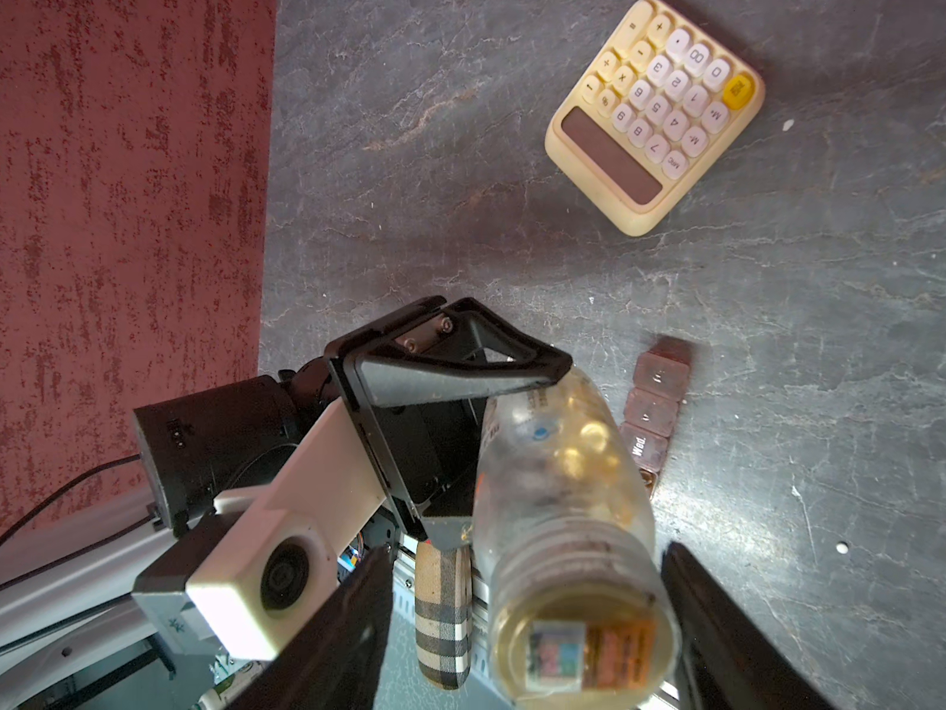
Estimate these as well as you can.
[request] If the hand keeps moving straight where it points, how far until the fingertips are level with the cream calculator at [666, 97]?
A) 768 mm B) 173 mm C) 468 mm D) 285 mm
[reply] D)
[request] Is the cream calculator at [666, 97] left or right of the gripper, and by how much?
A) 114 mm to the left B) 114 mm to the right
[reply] B)
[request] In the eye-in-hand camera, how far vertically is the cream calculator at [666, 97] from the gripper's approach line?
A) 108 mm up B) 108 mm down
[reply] A)
